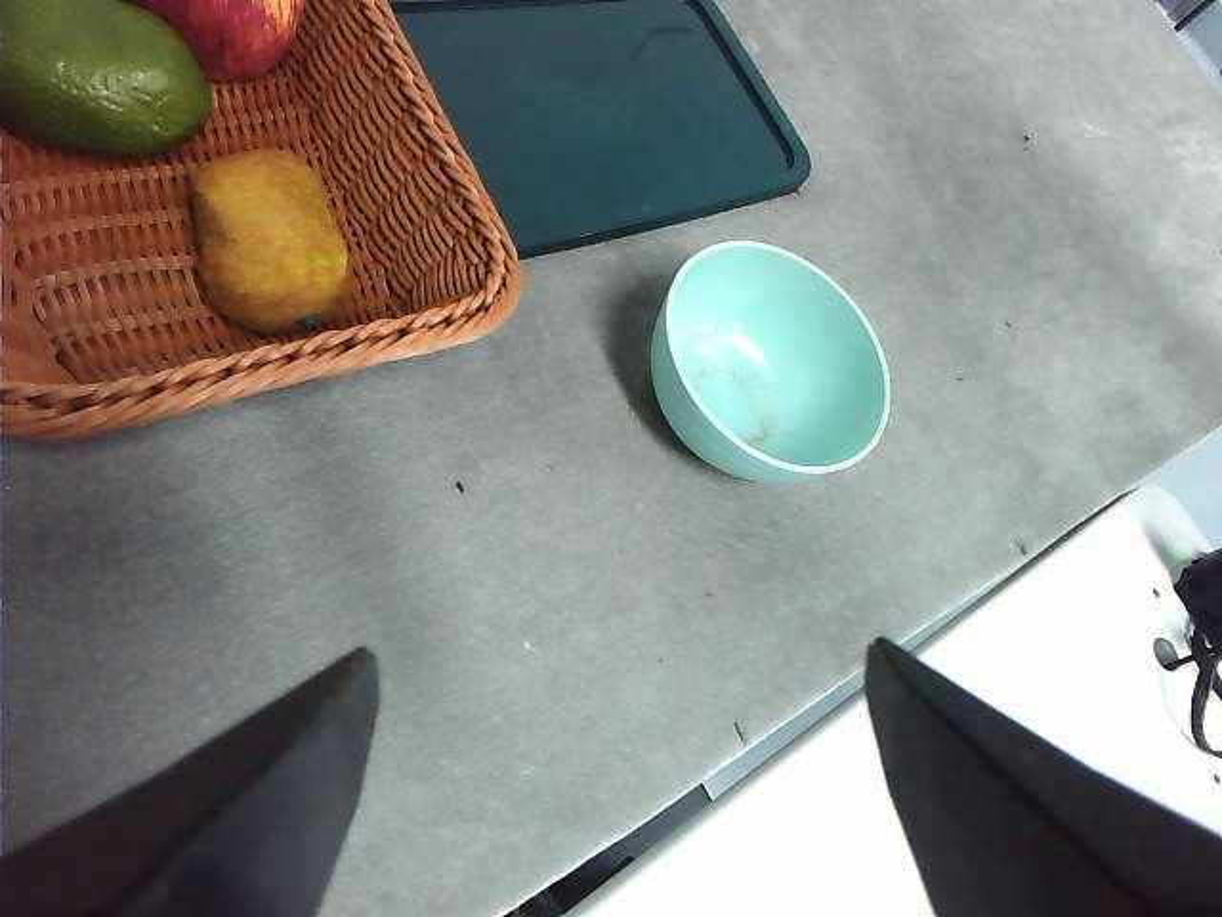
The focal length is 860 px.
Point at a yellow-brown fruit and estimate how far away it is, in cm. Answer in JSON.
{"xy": [270, 237], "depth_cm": 32.3}
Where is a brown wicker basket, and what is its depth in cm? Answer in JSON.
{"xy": [411, 182], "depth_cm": 36.4}
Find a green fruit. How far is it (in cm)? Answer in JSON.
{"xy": [96, 79], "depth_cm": 31.1}
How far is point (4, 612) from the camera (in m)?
0.285
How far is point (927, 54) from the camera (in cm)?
66.6
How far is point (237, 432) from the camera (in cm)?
33.9
